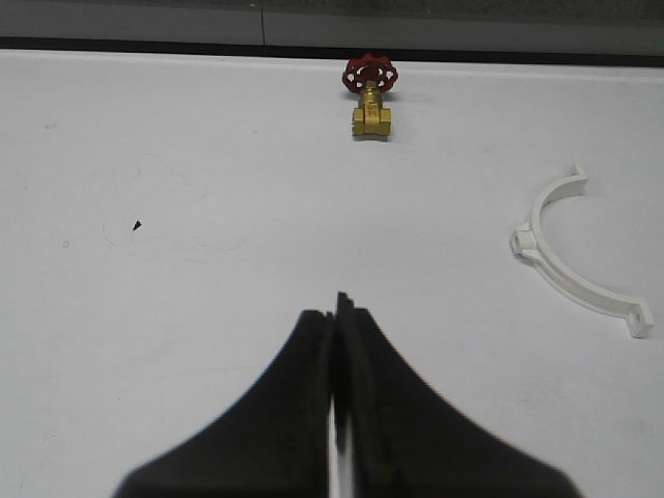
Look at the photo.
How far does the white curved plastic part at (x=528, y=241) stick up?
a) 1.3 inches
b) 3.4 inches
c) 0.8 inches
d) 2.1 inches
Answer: c) 0.8 inches
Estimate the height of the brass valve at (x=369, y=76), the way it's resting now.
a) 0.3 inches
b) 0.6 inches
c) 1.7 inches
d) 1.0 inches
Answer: c) 1.7 inches
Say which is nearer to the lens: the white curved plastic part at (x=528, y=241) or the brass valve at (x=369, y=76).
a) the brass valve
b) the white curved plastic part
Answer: b) the white curved plastic part
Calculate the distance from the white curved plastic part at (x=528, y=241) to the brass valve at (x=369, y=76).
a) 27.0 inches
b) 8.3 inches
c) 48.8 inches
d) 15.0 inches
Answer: b) 8.3 inches
